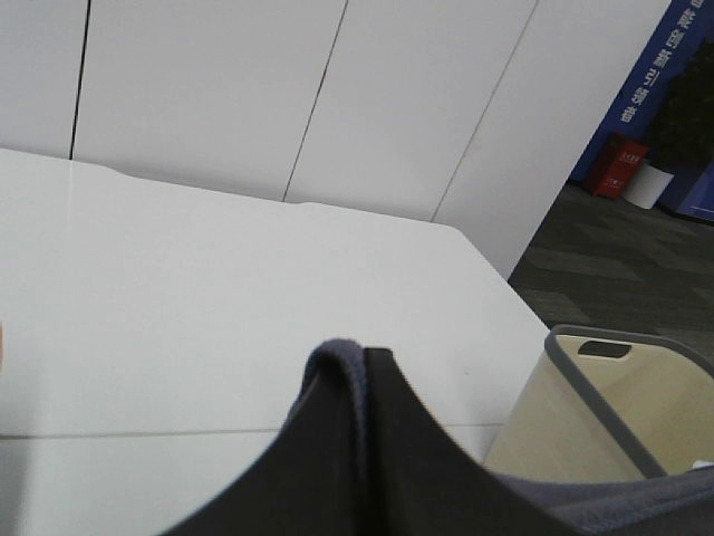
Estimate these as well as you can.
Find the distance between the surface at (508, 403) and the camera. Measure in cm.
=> 82.0 cm
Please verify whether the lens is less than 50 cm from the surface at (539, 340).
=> No
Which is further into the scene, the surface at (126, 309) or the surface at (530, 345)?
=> The surface at (530, 345)
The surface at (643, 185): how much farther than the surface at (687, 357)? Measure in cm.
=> 446.8 cm
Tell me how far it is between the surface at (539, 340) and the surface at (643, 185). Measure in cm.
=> 481.5 cm
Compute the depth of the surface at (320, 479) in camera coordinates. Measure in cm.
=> 7.1 cm
